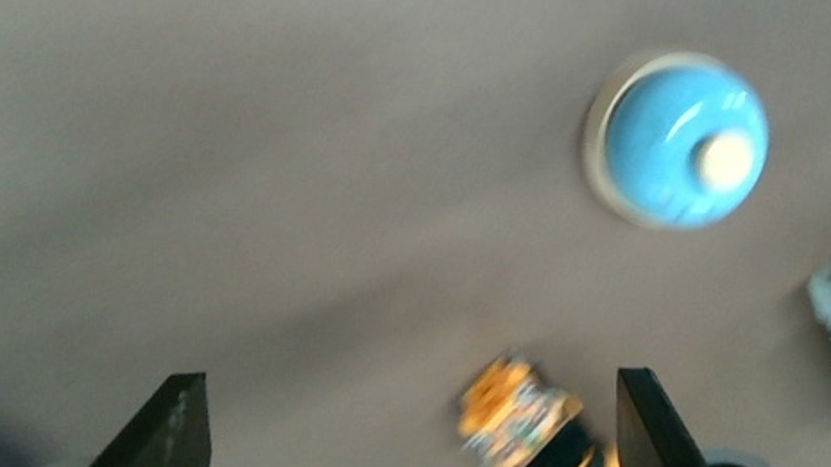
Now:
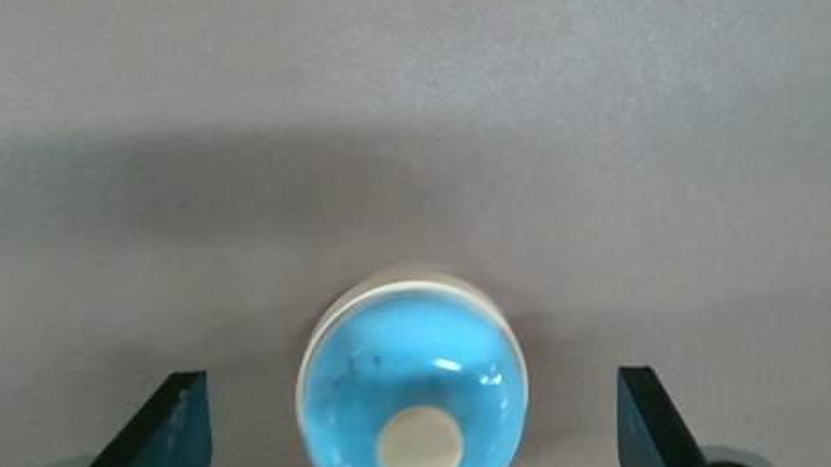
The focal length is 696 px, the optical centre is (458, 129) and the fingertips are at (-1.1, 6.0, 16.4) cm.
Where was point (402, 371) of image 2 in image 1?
[694, 119]
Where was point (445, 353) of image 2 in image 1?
[713, 101]
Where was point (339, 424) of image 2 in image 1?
[664, 169]
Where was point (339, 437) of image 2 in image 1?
[667, 176]
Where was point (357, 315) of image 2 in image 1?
[631, 100]
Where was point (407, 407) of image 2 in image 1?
[708, 138]
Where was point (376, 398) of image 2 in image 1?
[683, 143]
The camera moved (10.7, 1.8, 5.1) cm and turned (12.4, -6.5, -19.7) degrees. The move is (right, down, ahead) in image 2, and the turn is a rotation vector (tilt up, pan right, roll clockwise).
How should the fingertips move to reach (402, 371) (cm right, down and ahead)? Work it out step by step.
In image 1: (694, 119)
Lens distortion: small
Corrected for the turn = (694, 119) rotated by (-12.4, 6.5, 19.7) degrees = (756, 374)
Shift in x = 756 − 402 = 354 px
Pixels from centre = 756 − 458 = 298 px
Depth = (focal length × move right − pixels from centre × move ahead) ÷ shift = (696 × 10.7 − 298 × 5.1) ÷ 354 = (7447.2 − 1519.8) ÷ 354 = 5927.4 ÷ 354 = 16.7 cm
Right of the camera = (x − centre x) × depth ÷ focal length = (402 − 458) × 16.7 ÷ 696 = -1.3 cm
Down from the camera = (y − centre y) × depth ÷ focal length = (371 − 129) × 16.7 ÷ 696 = 5.8 cm
Offset = (right, down, depth) − fingertips = (-1.3, 5.8, 16.7) − (-1.1, 6.0, 16.4) = (-0.2, -0.2, 0.3) cm
Between the fingers? yes
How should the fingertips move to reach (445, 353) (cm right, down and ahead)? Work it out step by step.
In image 1: (713, 101)
Lens distortion: small
Corrected for the turn = (713, 101) rotated by (-12.4, 6.5, 19.7) degrees = (782, 362)
Shift in x = 782 − 445 = 337 px
Pixels from centre = 782 − 458 = 324 px
Depth = (focal length × move right − pixels from centre × move ahead) ÷ shift = (696 × 10.7 − 324 × 5.1) ÷ 337 = (7447.2 − 1652.4) ÷ 337 = 5794.8 ÷ 337 = 17.2 cm
Right of the camera = (x − centre x) × depth ÷ focal length = (445 − 458) × 17.2 ÷ 696 = -0.3 cm
Down from the camera = (y − centre y) × depth ÷ focal length = (353 − 129) × 17.2 ÷ 696 = 5.5 cm
Offset = (right, down, depth) − fingertips = (-0.3, 5.5, 17.2) − (-1.1, 6.0, 16.4) = (0.8, -0.5, 0.8) cm
Between the fingers? maybe
